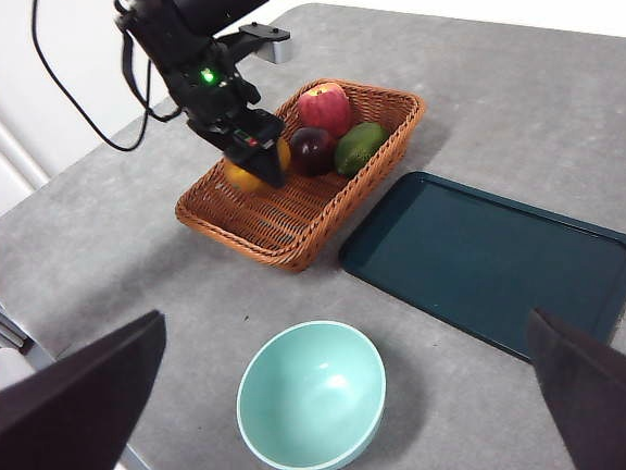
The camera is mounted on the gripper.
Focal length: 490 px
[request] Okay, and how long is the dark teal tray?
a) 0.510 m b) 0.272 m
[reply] b)
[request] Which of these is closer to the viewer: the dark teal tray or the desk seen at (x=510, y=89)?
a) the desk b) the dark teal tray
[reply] b)
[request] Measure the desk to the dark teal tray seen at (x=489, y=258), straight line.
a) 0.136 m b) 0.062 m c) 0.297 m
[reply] c)
